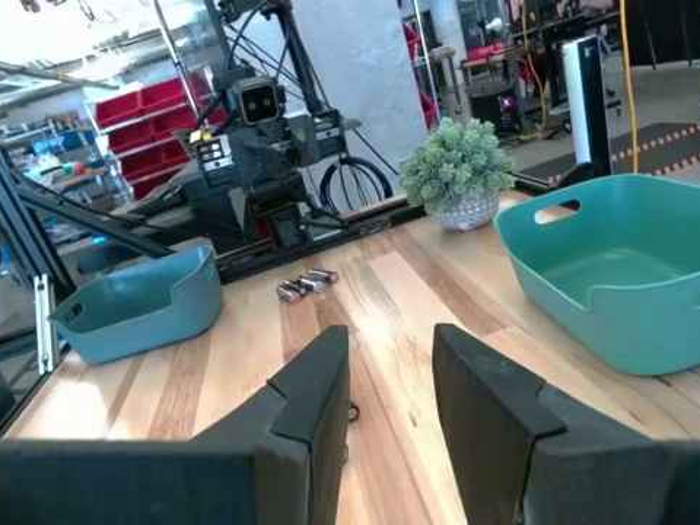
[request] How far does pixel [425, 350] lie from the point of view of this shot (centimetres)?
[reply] Approx. 42.6 centimetres.
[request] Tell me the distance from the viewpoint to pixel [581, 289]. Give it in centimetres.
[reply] Approx. 43.6 centimetres.
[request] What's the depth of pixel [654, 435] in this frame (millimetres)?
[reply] Approx. 276 millimetres.
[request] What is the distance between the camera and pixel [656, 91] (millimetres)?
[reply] Approx. 3783 millimetres.
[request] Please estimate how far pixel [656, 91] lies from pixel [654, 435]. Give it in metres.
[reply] Approx. 4.410 metres.
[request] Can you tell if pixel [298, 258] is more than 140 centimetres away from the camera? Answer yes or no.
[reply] No.
